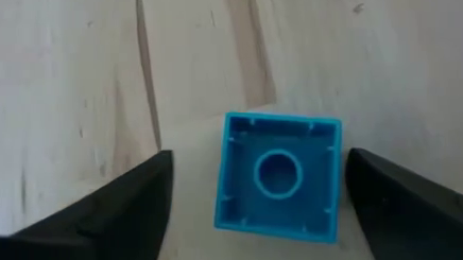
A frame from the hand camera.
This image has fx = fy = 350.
the teal brick seen at x=277, y=176 fingertip range: 1.5 cm.
